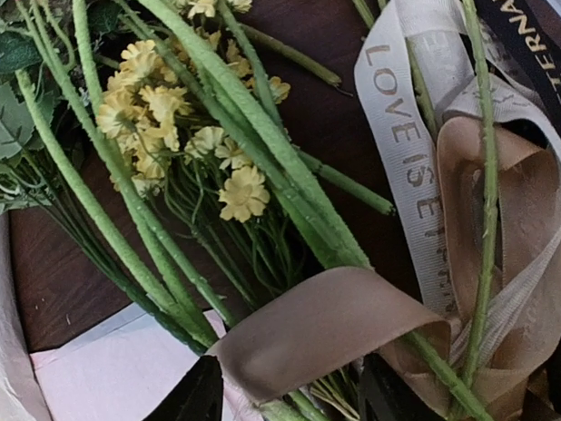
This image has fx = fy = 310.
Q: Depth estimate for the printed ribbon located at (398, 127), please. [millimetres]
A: 103 millimetres.
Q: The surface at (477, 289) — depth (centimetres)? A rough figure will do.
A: 8 centimetres.
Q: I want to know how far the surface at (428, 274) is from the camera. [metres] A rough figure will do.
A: 0.10 metres.
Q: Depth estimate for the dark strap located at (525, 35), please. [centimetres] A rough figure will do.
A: 8 centimetres.
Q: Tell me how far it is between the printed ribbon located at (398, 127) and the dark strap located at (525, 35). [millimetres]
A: 66 millimetres.
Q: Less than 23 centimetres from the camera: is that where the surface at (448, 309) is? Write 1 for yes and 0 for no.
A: 1
